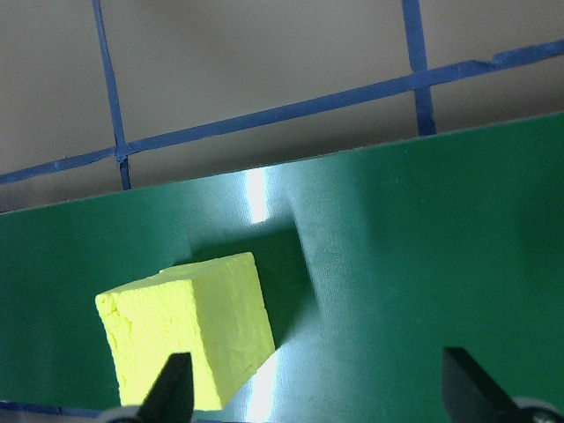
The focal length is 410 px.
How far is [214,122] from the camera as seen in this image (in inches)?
12.17

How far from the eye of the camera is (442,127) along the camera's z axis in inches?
9.98

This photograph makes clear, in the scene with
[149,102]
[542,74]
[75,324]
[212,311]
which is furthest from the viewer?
[149,102]

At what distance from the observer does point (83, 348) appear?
11.04 inches

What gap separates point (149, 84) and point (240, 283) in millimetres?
201

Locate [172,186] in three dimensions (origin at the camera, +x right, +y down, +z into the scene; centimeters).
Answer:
(-6.6, -1.4, 23.8)

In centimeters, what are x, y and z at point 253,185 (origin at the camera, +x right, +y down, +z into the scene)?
(-1.7, -1.4, 22.0)

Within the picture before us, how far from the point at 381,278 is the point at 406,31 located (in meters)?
0.157

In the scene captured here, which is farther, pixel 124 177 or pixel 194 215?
pixel 124 177

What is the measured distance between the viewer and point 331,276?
0.696 feet

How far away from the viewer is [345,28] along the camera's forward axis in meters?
0.267

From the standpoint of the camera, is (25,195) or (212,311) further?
(25,195)

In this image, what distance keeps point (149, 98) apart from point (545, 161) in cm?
27.8

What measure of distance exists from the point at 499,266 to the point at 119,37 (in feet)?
1.057

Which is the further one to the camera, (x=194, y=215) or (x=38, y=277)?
(x=38, y=277)

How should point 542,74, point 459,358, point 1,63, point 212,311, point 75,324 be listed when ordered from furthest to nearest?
point 1,63 → point 75,324 → point 542,74 → point 212,311 → point 459,358

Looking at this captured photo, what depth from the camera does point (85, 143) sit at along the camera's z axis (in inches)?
14.08

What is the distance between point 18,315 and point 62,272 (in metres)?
0.060

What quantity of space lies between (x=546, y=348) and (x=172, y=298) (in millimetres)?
171

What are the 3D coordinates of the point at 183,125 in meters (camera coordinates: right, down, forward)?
(-0.080, -0.067, 0.319)

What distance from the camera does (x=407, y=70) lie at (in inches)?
10.09

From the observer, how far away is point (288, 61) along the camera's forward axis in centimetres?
28.3

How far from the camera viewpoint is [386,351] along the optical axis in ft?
0.684
